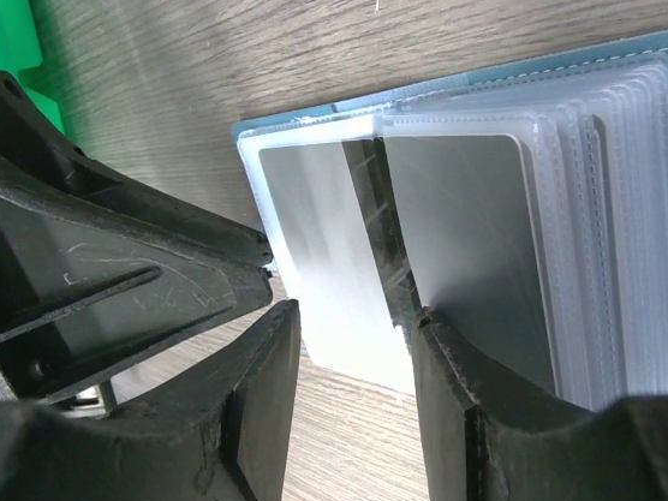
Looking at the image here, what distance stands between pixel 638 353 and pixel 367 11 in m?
0.11

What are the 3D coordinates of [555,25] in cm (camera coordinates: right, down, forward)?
(4.9, -5.0, 11.1)

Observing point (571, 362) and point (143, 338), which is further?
point (143, 338)

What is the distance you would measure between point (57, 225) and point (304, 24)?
95mm

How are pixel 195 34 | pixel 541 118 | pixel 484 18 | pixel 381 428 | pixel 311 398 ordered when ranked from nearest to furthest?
1. pixel 541 118
2. pixel 484 18
3. pixel 195 34
4. pixel 381 428
5. pixel 311 398

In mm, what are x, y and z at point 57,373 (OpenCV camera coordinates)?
(-85, 38, 165)

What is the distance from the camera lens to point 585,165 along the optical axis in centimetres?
9.6

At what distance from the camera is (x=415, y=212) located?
13.2 centimetres

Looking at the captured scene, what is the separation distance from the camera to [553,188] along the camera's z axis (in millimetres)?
96

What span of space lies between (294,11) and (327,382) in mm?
152

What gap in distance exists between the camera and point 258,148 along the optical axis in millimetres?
178

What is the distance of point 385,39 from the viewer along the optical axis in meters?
0.14

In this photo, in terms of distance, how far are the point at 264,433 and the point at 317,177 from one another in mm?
86

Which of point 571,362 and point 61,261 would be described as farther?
point 61,261

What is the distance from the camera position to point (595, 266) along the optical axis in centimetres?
10.3

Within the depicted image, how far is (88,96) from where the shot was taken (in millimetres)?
277

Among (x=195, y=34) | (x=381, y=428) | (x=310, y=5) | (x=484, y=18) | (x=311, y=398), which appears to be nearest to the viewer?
(x=484, y=18)

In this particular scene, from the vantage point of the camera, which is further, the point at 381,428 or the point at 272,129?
the point at 381,428

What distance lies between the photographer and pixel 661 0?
0.10m

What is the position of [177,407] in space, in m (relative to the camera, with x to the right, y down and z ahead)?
(-0.023, 0.023, 0.077)

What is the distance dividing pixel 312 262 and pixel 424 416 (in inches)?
3.16

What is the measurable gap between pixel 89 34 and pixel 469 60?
0.20 meters

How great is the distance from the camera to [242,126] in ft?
0.66
